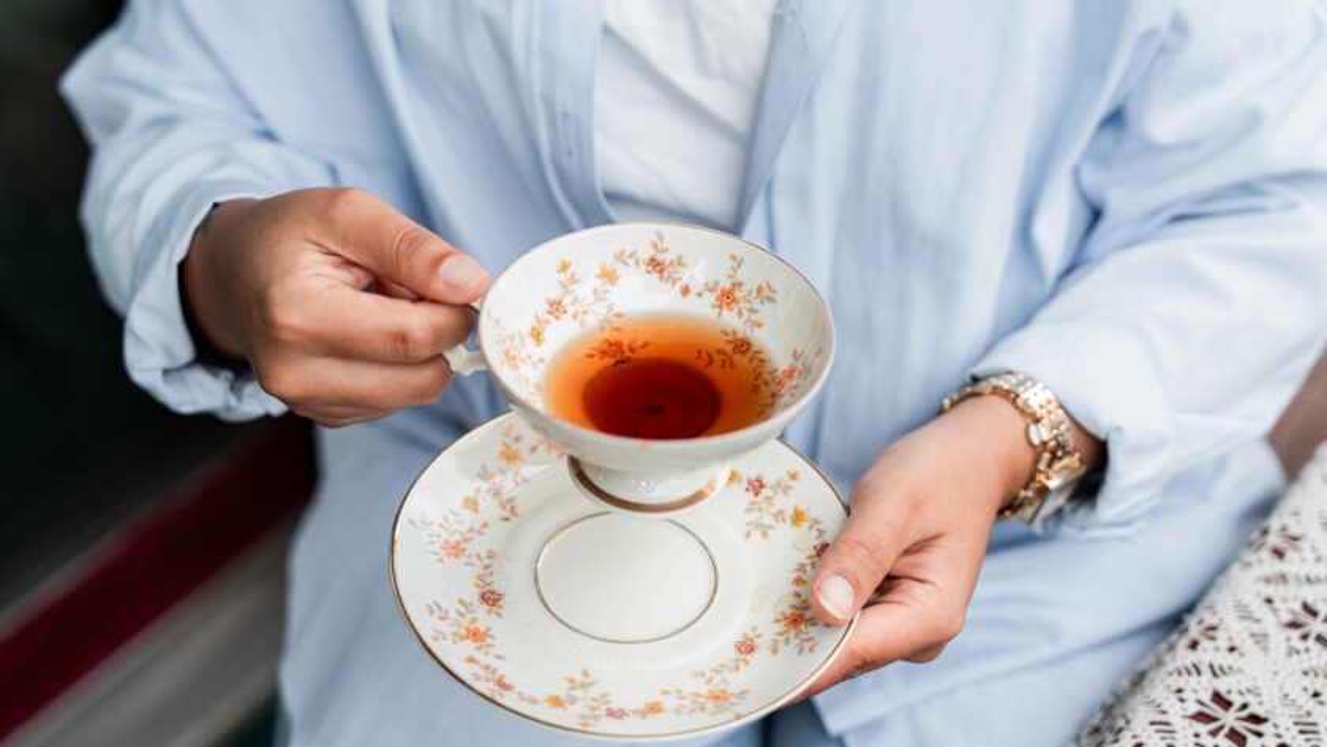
Q1. How wide is the floral teacup at (634,289), for grasping purposes, in cm? No need to be exact.
A1. 12 cm

Q2. how long is the thing, the porcelain saucer
Give it in cm. No need to be exact.
A2. 14 cm

Q3. How far is the shirt cuff at (166,316) away from the floral teacup at (634,289), in cm? No need to be exact.
A3. 17 cm

Q4. I'm about to grab the gold wristwatch. How wide is it, in cm? No need to be exact.
A4. 4 cm

Q5. How much length does the cup pedestal foot have, in cm? No need to be exact.
A5. 4 cm

Q6. Which is farther out, the shirt cuff at (166,316) or the cup pedestal foot?
A6. The shirt cuff

